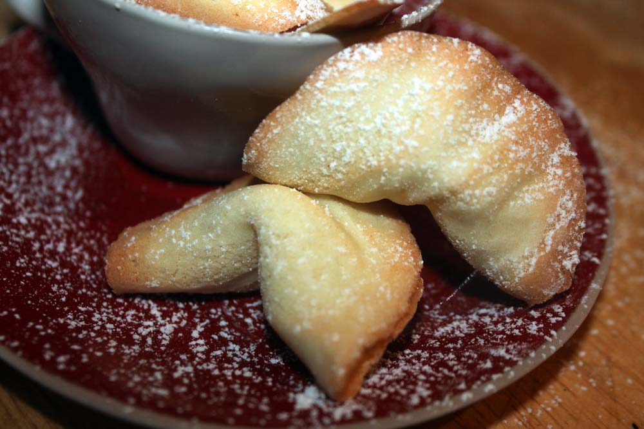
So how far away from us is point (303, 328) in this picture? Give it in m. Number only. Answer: 0.18
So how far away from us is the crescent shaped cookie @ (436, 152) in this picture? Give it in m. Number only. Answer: 0.19
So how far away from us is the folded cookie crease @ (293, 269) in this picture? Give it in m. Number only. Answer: 0.19
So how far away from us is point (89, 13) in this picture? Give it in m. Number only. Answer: 0.19
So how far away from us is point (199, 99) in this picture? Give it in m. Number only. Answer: 0.21
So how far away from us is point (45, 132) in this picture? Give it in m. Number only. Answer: 0.25
